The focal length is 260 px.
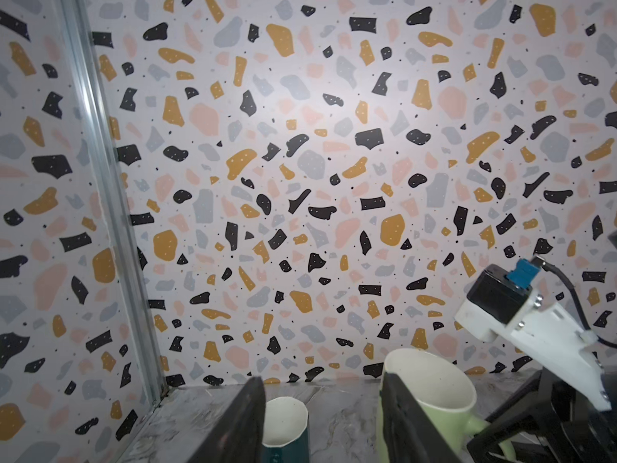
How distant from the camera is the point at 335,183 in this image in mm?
555

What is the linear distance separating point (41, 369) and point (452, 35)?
896 mm

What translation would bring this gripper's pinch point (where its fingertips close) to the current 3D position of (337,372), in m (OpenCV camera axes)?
(0.068, 0.272, 0.533)

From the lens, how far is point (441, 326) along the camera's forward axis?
0.588 metres

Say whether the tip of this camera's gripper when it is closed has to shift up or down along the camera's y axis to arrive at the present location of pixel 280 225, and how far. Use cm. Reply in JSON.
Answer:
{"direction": "up", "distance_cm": 6.5}

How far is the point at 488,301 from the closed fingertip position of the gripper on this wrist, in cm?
15.5

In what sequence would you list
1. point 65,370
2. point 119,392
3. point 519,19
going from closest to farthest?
point 65,370, point 519,19, point 119,392

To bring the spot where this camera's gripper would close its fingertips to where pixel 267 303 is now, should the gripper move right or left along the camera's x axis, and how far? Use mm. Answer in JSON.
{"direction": "left", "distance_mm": 99}

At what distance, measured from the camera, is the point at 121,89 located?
54.3 centimetres

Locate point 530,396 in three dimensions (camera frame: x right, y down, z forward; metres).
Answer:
(0.157, 0.109, 0.169)

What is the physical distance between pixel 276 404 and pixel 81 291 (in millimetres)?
408

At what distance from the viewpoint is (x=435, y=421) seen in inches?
7.85

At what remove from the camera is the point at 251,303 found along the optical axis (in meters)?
0.608

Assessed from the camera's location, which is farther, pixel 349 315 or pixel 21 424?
pixel 349 315

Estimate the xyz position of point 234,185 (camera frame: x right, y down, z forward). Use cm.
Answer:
(-15.5, -8.8, 56.5)

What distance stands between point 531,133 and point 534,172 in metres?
0.074

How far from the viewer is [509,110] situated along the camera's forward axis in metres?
0.511

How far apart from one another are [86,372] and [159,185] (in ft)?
1.164

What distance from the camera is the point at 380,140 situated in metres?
0.537

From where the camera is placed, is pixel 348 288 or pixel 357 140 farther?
pixel 348 288

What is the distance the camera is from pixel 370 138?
21.16 inches

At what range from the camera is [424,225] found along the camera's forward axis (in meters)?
0.557

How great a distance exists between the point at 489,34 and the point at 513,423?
2.024ft

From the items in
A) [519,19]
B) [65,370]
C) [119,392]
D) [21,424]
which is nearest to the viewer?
[21,424]

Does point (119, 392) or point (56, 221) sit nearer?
point (56, 221)

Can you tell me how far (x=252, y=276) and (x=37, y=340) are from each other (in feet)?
1.138

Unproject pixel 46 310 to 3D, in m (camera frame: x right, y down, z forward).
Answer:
(-0.424, 0.119, 0.443)
